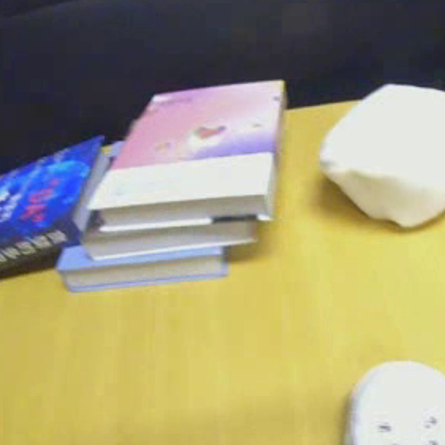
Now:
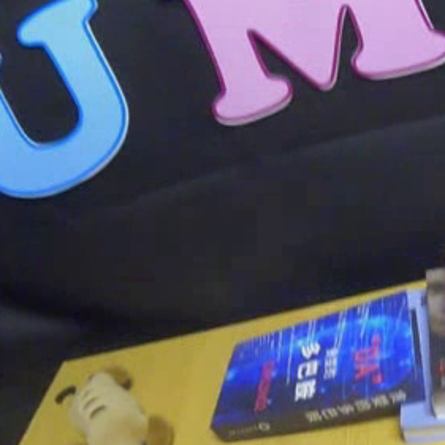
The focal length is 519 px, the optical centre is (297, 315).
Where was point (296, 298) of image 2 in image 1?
[24, 158]
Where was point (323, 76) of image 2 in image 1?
out of view
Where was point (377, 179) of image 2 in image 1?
[106, 36]
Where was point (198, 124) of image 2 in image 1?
out of view
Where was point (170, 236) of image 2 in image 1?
out of view
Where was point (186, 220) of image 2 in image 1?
out of view
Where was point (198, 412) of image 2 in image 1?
out of view
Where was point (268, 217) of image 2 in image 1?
out of view
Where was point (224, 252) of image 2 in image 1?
out of view
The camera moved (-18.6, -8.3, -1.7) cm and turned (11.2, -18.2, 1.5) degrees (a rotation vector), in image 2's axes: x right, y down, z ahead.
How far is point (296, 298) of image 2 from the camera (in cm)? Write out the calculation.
Match in image 1: (24, 158)
Lens distortion: too large to triangulate
Depth ≈ 88.7 cm
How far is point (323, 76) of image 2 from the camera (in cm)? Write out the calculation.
Match in image 1: out of view, so can't triangulate
Depth ≈ 64.8 cm
